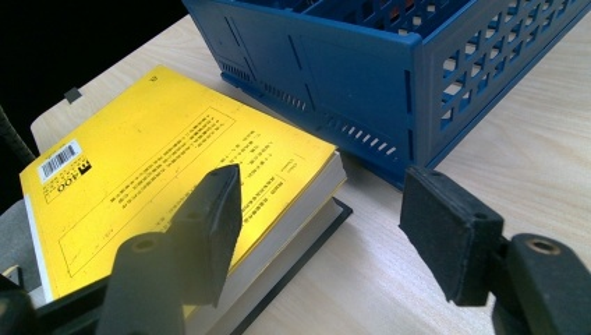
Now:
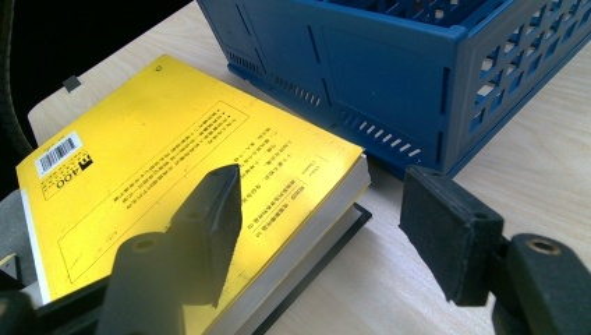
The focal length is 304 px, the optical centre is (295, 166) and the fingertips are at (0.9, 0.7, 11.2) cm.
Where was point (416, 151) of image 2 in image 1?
[392, 149]
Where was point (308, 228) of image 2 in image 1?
[286, 220]
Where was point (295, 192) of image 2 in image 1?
[275, 187]
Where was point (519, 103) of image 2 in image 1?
[490, 103]
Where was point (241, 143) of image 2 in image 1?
[228, 145]
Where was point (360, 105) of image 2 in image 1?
[340, 108]
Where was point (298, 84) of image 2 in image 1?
[285, 90]
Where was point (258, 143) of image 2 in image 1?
[243, 144]
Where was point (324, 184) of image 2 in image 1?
[300, 180]
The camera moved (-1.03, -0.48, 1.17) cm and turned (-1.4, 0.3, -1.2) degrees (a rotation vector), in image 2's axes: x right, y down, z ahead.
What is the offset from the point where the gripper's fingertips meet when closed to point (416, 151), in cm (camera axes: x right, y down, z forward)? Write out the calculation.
In image 1: (392, 149)
Lens distortion: small
Corrected for the turn = (392, 149) rotated by (1.4, -0.3, 1.2) degrees = (391, 144)
Disparity in x = 391 − 416 = -25 px
Pixels from centre = 391 − 295 = 96 px
Depth = (focal length × move right − pixels from centre × move ahead) / disparity = (304 × (-1.03) − 96 × 1.17) / (-25) = (-313.12 − 112.32) / (-25) = -425.44 / (-25) = 17.0 cm
Right of the camera = (x − centre x) × depth / focal length = (416 − 295) × 17.0 / 304 = 6.8 cm
Down from the camera = (y − centre y) × depth / focal length = (151 − 166) × 17.0 / 304 = -0.8 cm
From the fingertips = (right, down, depth) − fingertips = (6.8, -0.8, 17.0) − (0.9, 0.7, 11.2) = (5.9, -1.5, 5.8) cm
Would the fingertips close on that exact spot? no
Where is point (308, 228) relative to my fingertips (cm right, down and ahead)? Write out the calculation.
In image 1: (286, 220)
Lens distortion: small
Corrected for the turn = (286, 220) rotated by (1.4, -0.3, 1.2) degrees = (283, 212)
Disparity in x = 283 − 308 = -25 px
Pixels from centre = 283 − 295 = -12 px
Depth = (focal length × move right − pixels from centre × move ahead) / disparity = (304 × (-1.03) − (-12) × 1.17) / (-25) = (-313.12 − (-14.04)) / (-25) = -299.08 / (-25) = 12.0 cm
Right of the camera = (x − centre x) × depth / focal length = (308 − 295) × 12.0 / 304 = 0.5 cm
Down from the camera = (y − centre y) × depth / focal length = (228 − 166) × 12.0 / 304 = 2.4 cm
From the fingertips = (right, down, depth) − fingertips = (0.5, 2.4, 12.0) − (0.9, 0.7, 11.2) = (-0.4, 1.7, 0.8) cm
Would the fingertips close on that exact spot? no
